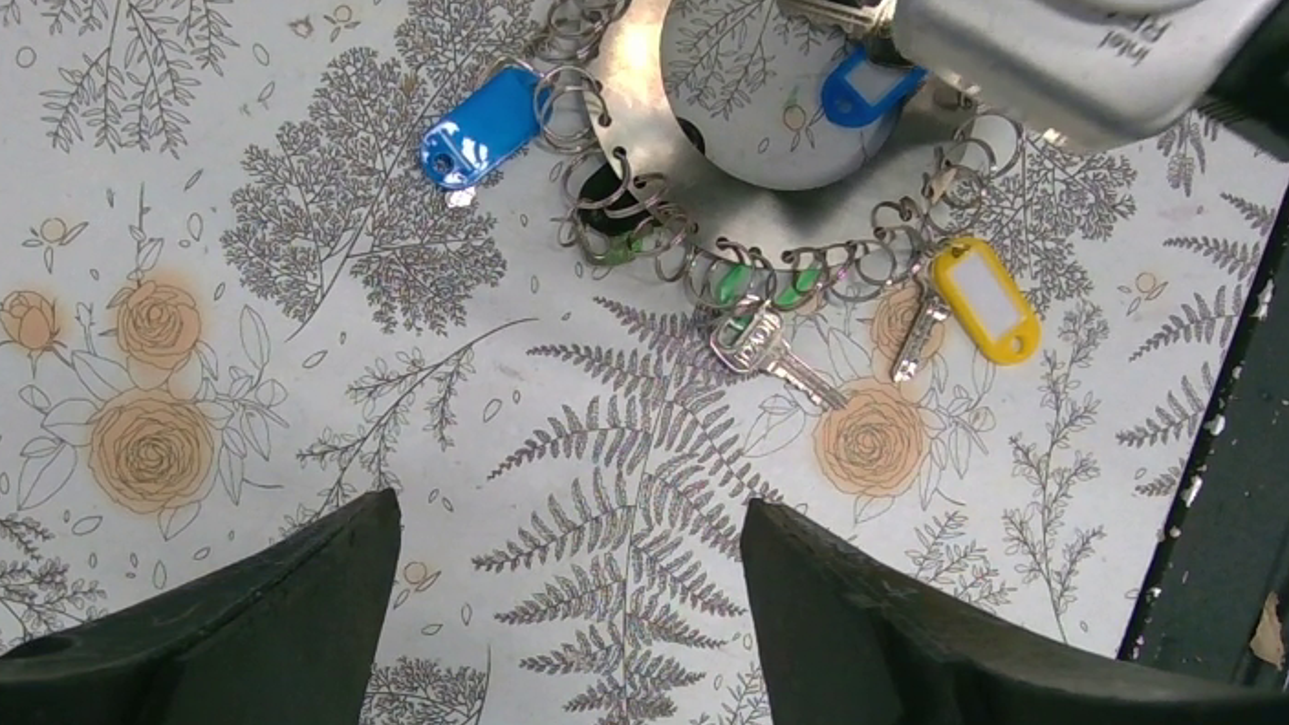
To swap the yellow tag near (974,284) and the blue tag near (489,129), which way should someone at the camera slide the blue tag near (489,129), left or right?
right

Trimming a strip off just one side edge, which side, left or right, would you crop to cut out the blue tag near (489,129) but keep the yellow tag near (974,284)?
left

